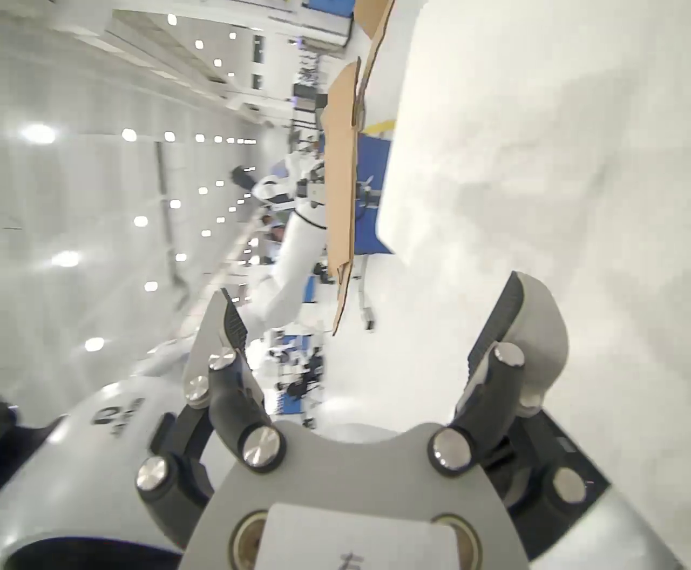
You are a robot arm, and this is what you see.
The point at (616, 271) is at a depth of 21.0 cm.
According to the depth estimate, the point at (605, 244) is 21.9 cm from the camera.
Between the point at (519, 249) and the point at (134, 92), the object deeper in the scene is the point at (134, 92).
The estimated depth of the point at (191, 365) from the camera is 8.7 cm.
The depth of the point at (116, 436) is 30.5 cm.
